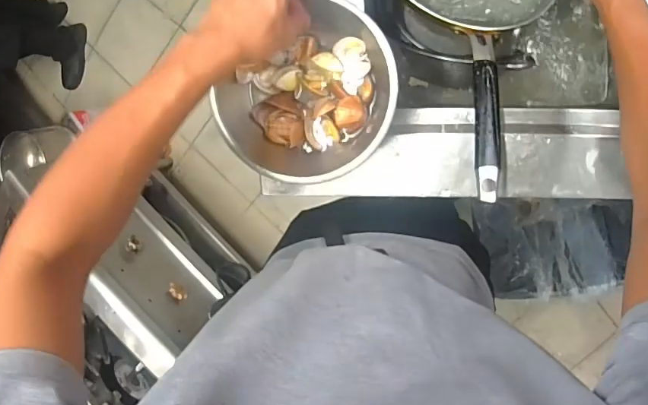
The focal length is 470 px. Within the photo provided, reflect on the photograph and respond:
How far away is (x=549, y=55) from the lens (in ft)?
2.069

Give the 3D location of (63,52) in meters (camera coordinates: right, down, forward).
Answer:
(-1.051, -0.628, 1.633)

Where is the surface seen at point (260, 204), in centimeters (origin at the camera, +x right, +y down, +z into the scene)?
(-22.1, 0.6, 161.4)

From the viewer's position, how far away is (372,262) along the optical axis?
0.476 metres

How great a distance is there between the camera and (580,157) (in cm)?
50.7

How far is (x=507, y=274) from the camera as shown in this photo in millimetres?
925

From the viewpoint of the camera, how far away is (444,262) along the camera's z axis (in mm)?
574

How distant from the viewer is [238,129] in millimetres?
562

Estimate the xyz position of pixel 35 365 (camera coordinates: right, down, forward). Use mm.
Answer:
(-165, 95, 222)

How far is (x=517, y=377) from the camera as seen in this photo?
309 millimetres

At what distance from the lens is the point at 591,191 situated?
51.3cm

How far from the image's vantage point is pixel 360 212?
119.2 centimetres
